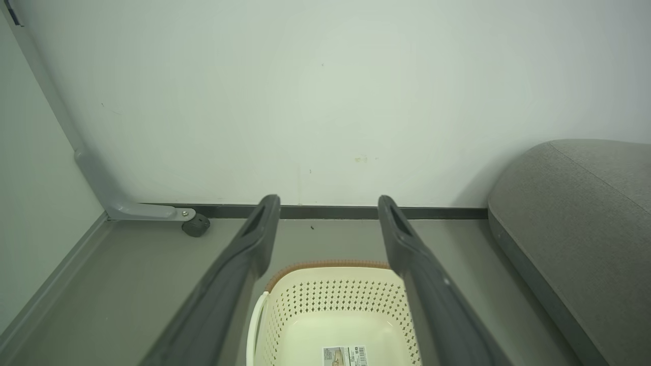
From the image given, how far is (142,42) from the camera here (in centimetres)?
42.7

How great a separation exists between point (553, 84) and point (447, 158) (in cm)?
27.0

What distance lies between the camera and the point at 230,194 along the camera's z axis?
657 millimetres

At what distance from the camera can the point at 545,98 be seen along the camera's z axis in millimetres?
552

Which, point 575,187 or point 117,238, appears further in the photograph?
point 117,238

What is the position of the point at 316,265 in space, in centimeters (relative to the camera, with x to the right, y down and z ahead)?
(-1.9, 12.9, 44.9)

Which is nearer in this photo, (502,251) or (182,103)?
(182,103)

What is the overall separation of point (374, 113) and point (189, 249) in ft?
1.823

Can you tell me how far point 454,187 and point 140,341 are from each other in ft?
2.701

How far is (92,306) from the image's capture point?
0.483m

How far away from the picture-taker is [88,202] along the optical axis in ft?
1.749

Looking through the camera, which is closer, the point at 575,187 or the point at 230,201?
the point at 575,187

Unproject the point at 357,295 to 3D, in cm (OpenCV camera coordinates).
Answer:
(6.1, 20.6, 50.3)

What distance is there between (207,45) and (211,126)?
16.1 centimetres

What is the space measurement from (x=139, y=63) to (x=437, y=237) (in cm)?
82.4

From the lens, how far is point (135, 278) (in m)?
0.540

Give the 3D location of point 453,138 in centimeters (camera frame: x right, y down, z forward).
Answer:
(31.0, -14.0, 60.4)

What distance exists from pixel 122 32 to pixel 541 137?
947 mm

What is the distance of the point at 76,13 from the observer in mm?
386

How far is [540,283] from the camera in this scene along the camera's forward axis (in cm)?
53.4

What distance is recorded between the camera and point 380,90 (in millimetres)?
520
